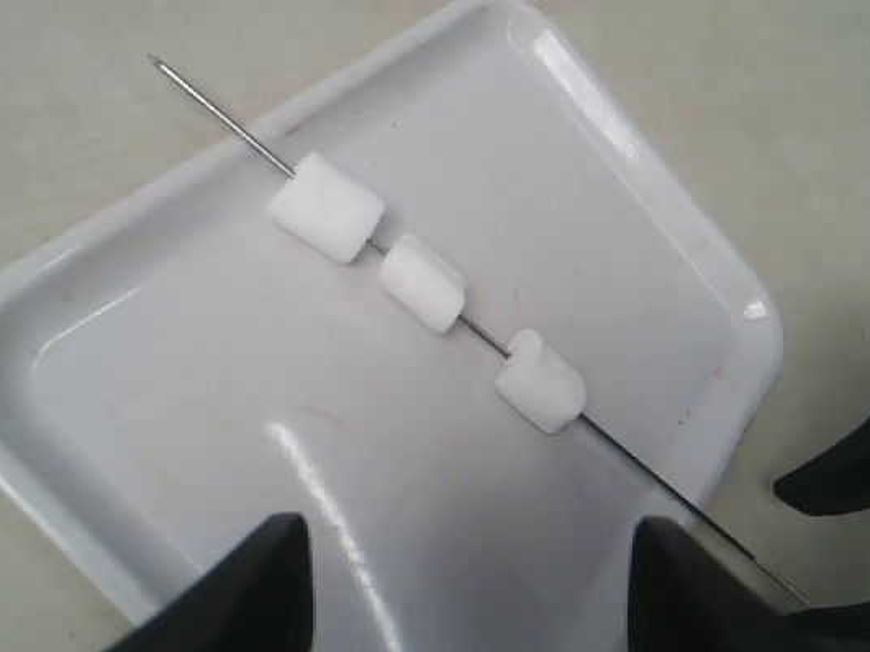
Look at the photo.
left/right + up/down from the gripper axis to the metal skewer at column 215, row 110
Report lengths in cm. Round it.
8 to the left / 5 up
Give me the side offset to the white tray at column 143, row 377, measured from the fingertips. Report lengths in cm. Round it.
9 to the left
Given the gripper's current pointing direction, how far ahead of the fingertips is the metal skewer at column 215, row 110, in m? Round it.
0.16
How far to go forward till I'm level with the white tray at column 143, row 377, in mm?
96
